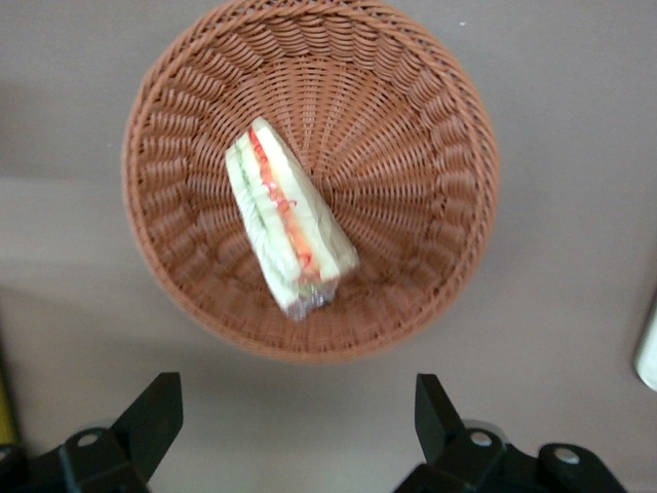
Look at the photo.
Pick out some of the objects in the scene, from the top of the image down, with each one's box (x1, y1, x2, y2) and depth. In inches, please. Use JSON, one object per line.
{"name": "brown wicker basket", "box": [123, 0, 498, 363], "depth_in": 13.1}
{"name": "wrapped sandwich", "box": [225, 118, 358, 320], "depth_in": 10.3}

